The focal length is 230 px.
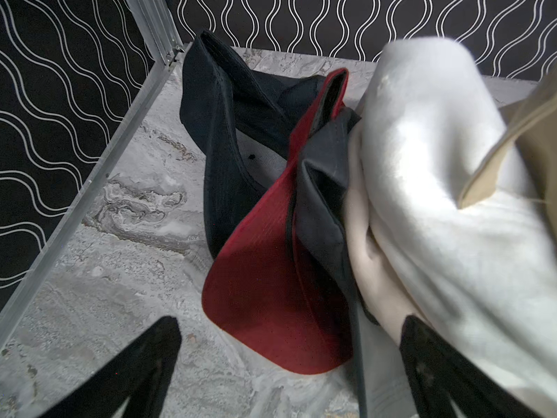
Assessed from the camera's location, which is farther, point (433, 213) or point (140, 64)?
point (140, 64)

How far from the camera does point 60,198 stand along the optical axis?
30.8 cm

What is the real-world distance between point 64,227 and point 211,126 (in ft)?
0.76

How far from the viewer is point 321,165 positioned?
11.0cm

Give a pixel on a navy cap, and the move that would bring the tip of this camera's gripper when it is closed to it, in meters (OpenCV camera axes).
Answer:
(221, 126), offset (-0.047, -0.103, 0.075)

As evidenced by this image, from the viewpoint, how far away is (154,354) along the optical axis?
8.7 cm

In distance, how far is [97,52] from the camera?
1.093ft

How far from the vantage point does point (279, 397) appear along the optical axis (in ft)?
0.66

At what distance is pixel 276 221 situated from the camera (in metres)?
0.15

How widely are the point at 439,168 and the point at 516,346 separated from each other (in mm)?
62

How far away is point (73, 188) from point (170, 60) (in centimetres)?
26.8

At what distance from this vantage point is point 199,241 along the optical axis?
10.25 inches

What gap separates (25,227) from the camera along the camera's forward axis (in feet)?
0.90

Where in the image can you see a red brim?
[269, 290]

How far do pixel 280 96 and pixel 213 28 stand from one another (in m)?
0.27

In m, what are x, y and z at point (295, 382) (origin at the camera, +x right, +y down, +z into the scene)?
(0.015, 0.137, 0.204)

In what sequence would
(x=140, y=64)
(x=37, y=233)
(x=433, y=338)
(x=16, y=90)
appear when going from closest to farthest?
(x=433, y=338) < (x=16, y=90) < (x=37, y=233) < (x=140, y=64)

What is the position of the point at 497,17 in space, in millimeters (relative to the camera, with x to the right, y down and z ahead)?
(337, -275, 326)

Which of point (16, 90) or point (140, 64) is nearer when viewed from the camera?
point (16, 90)
